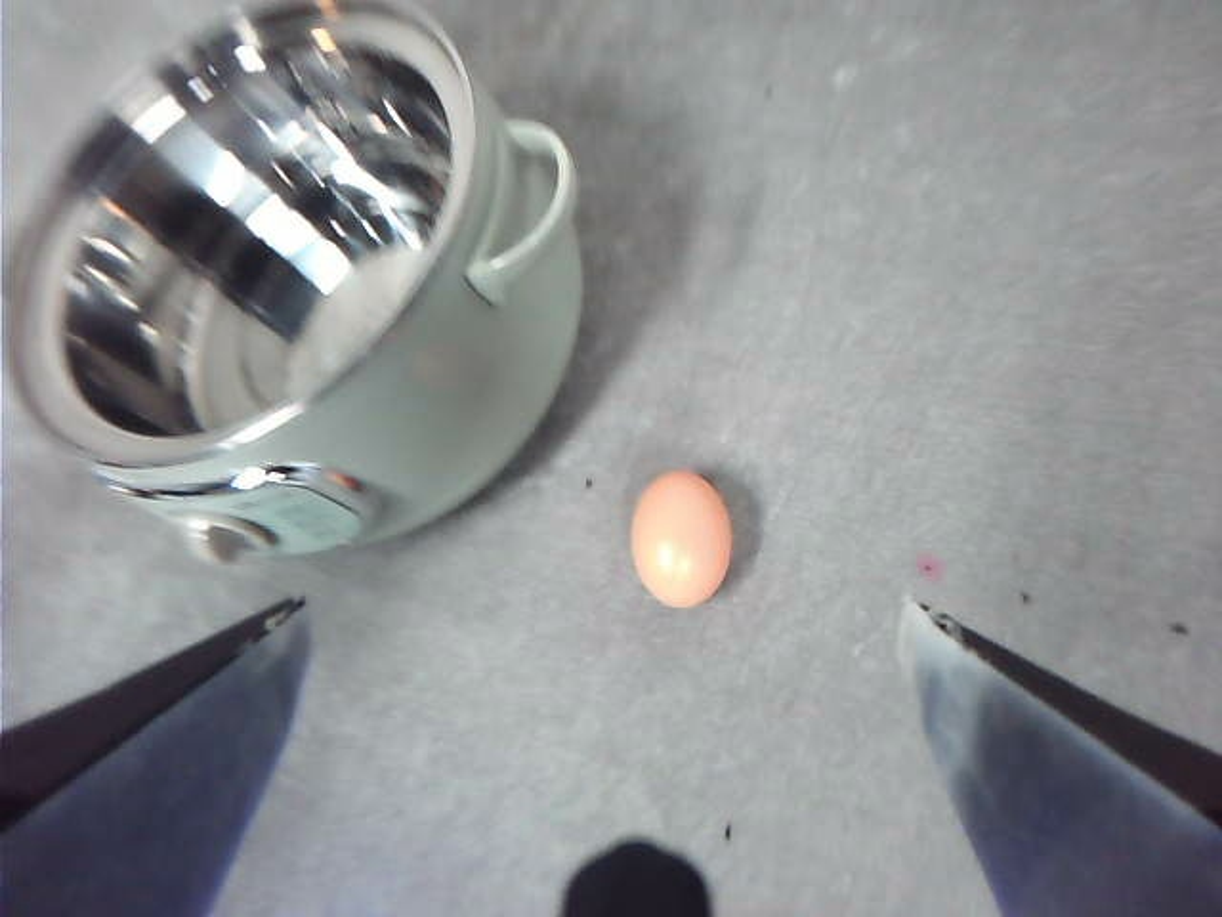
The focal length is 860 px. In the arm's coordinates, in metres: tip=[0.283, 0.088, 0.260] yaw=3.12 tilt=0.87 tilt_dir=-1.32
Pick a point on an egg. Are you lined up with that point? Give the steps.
Egg: at (684, 537)
Spot straight below the gripper: (803, 780)
Error right in the picture: about -0.036 m
Error up in the picture: about 0.089 m
Picture right, in the arm's axes = (cos(yaw), sin(yaw)) = (cos(3.12), sin(3.12)) = (-1.000, 0.022)
Picture up, in the arm's axes = (-sin(yaw), cos(yaw)) = (-0.022, -1.000)
Move = error right * picture right + error up * picture up = -0.036 * (-1.000, 0.022) + 0.089 * (-0.022, -1.000) = (0.034, -0.090) m
Goal = tip + move = (0.283, 0.088) + (0.034, -0.090) = (0.317, -0.002) m
Length of the move = sqrt(0.034^2 + (-0.090)^2) = 0.096 m
Lined up (within 0.02 m)? 0.096 >= 0.02, so no
